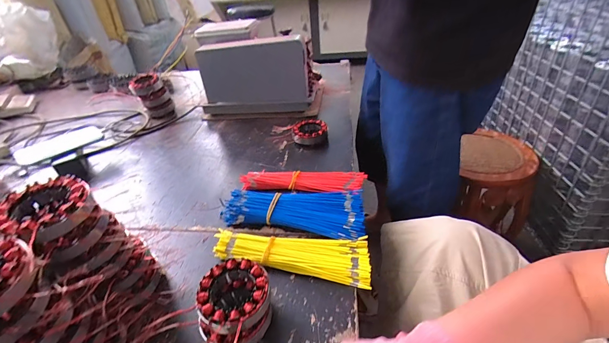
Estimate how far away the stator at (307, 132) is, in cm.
76.1
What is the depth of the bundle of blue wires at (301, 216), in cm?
54.3
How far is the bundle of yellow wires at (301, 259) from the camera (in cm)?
47.5
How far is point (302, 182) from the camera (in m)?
0.596
